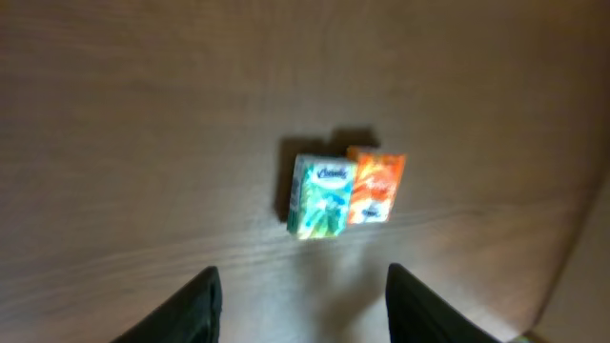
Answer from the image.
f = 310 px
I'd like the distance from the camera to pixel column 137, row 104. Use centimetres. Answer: 20.6 cm
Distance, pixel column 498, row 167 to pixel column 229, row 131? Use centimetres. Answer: 39.4 cm
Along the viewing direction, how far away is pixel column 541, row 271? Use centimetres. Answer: 67.1 cm
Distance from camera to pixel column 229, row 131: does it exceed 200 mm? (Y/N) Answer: Y
